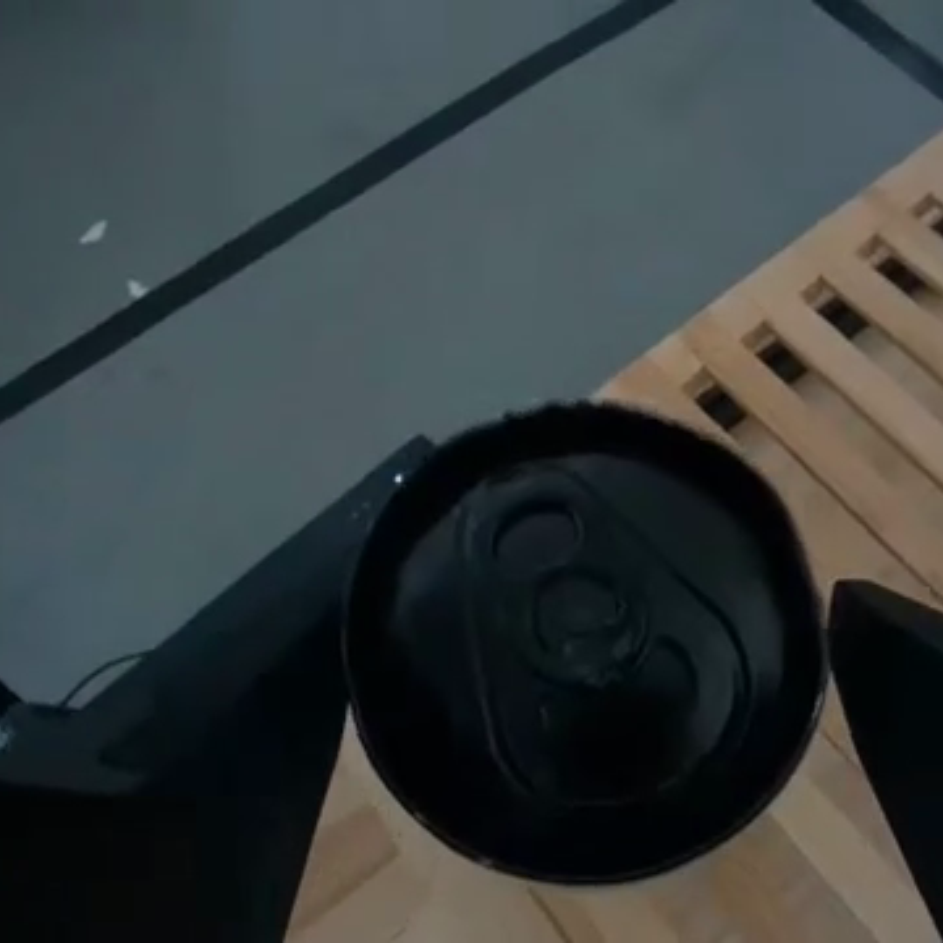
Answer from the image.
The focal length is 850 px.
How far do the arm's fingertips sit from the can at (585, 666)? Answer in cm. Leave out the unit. 2.3
